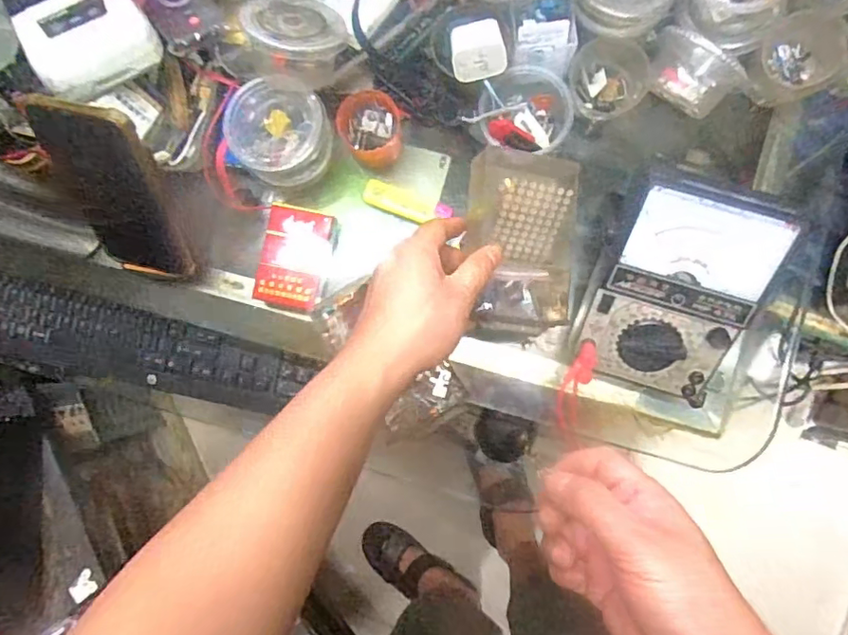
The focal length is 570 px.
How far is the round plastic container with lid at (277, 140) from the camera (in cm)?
46.7
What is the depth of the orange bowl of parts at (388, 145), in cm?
50.7
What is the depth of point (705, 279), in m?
0.410
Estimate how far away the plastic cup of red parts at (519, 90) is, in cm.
49.7
